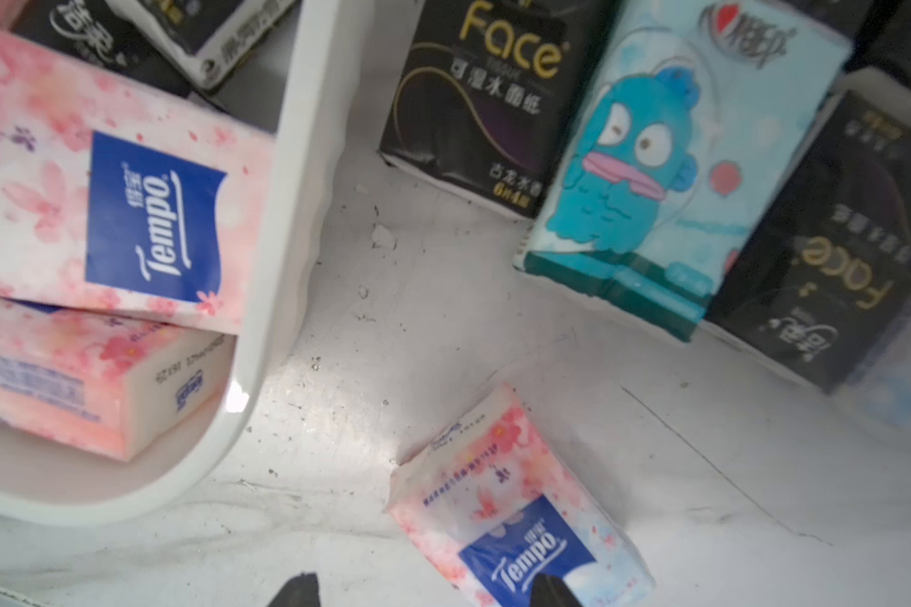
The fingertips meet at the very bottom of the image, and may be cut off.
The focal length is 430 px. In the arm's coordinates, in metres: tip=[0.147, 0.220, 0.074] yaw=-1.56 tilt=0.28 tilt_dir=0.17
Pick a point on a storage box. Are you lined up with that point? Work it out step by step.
Storage box: at (304, 142)
Where the gripper would land: (434, 513)
Error right in the image ≈ -0.021 m
Error up in the image ≈ 0.087 m
Image right, in the arm's axes = (cos(yaw), sin(yaw)) = (cos(-1.56), sin(-1.56)) = (0.011, -1.000)
Image up, in the arm's axes = (-sin(yaw), cos(yaw)) = (1.000, 0.011)
Move = error right · image right + error up · image up = -0.021 · (0.011, -1.000) + 0.087 · (1.000, 0.011) = (0.087, 0.022) m
New position = tip + move = (0.147, 0.220) + (0.087, 0.022) = (0.234, 0.242) m
Distance to move = √(0.087² + 0.022²) = 0.090 m
Lined up (within 0.02 m)? 0.090 ≥ 0.02, so no
